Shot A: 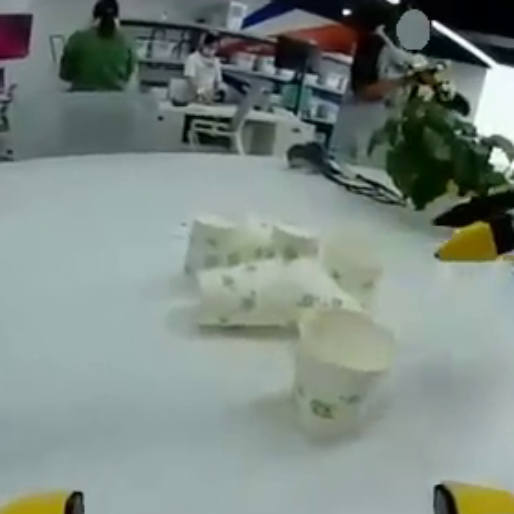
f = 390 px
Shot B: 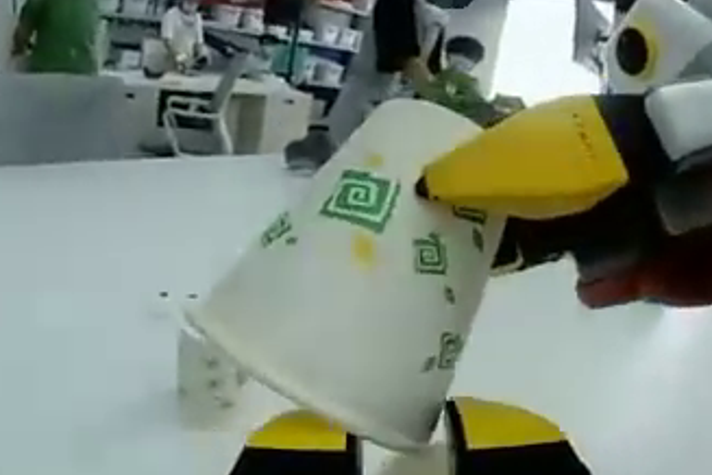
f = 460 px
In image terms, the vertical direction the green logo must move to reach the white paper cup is down.
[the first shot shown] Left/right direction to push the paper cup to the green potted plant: right.
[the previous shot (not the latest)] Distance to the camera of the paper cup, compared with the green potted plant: closer.
